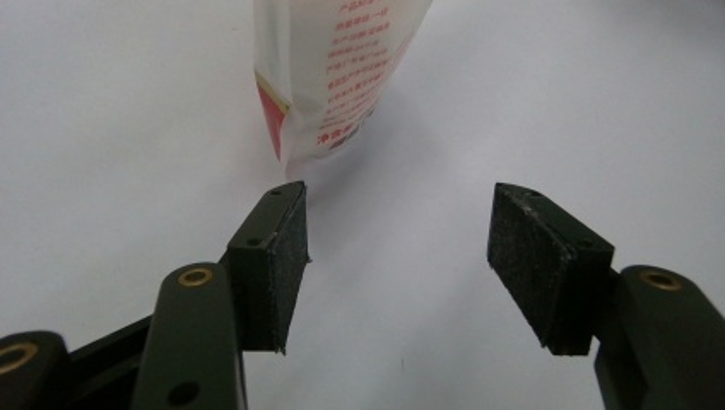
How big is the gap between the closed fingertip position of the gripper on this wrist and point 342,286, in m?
0.07

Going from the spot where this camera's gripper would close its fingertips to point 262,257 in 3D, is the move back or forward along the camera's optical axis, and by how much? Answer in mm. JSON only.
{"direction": "back", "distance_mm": 39}

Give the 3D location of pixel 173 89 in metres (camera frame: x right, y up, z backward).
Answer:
(-0.095, 0.058, -0.186)

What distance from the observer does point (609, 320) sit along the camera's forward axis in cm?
7.0

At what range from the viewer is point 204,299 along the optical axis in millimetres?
64

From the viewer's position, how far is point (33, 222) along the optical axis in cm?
15.2

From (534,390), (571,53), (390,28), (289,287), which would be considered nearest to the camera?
(289,287)

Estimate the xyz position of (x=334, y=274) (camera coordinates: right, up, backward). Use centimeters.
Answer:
(-1.3, -3.1, -16.6)

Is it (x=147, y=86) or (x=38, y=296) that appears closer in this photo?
(x=38, y=296)

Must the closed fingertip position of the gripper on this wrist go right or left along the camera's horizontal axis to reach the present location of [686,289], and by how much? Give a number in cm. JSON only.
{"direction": "right", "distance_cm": 4.7}

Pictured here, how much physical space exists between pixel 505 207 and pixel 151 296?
0.454ft

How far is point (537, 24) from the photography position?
0.26 m

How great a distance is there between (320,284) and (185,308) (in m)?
0.10

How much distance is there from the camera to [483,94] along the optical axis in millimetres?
223

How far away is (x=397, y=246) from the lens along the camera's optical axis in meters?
0.18

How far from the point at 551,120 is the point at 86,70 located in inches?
10.05

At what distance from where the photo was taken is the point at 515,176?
0.672 ft

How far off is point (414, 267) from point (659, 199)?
161 mm

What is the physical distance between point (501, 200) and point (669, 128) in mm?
223

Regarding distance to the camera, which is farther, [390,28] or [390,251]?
[390,251]

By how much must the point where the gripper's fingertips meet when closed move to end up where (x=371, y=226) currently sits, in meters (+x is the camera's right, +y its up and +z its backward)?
(-0.005, -0.008, -0.066)

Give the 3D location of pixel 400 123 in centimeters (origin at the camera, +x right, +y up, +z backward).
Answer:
(2.1, 4.5, -20.4)

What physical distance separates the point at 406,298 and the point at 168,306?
121 millimetres

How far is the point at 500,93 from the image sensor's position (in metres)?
0.23

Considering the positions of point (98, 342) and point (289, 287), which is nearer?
point (98, 342)

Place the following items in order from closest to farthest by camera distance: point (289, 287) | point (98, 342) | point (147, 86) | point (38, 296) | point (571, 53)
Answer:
point (98, 342) → point (289, 287) → point (38, 296) → point (147, 86) → point (571, 53)

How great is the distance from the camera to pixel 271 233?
0.257 ft
